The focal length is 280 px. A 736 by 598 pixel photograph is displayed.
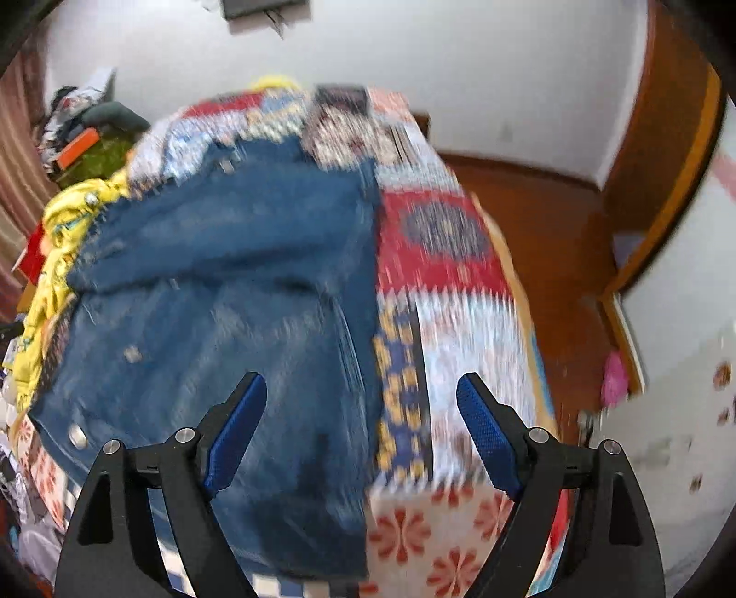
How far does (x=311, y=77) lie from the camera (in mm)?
1064

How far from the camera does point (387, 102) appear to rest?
0.62 metres

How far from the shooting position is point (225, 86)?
1.04m

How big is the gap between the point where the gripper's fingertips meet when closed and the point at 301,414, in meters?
0.07

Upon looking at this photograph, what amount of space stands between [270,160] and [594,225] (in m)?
1.69

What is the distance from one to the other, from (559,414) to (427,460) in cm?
77.6

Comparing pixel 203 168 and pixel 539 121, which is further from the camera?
pixel 539 121

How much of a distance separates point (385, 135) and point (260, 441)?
60.1cm

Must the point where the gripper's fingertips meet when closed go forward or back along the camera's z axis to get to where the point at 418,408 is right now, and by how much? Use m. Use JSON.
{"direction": "forward", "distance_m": 0.062}

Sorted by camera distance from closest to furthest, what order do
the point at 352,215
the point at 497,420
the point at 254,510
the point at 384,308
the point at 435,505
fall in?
the point at 497,420
the point at 254,510
the point at 435,505
the point at 384,308
the point at 352,215

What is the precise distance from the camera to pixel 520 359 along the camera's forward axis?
231mm

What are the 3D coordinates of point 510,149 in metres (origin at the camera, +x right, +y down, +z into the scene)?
(0.902, -0.926, 1.330)

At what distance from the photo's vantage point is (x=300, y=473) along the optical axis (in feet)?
0.47

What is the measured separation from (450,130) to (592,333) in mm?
1236

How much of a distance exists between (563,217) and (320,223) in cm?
149.0

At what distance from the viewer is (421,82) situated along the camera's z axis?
1071 millimetres

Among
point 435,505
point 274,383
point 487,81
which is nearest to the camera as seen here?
point 435,505

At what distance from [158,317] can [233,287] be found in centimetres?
8.7

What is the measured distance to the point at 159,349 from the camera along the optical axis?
0.669 feet

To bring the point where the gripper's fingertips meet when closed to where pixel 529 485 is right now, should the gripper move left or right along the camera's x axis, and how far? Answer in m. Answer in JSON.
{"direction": "right", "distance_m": 0.041}

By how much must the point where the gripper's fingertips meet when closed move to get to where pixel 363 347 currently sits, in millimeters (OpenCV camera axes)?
(3, -4, 87)

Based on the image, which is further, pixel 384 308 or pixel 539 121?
pixel 539 121

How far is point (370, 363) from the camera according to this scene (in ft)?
0.69

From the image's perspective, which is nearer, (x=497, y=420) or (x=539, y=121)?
(x=497, y=420)

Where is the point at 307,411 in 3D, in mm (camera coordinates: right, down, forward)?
(-35, 73, 182)

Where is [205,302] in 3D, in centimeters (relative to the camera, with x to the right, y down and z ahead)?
(-14.7, -0.3, 24.5)

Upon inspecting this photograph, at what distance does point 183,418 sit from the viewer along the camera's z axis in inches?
6.27
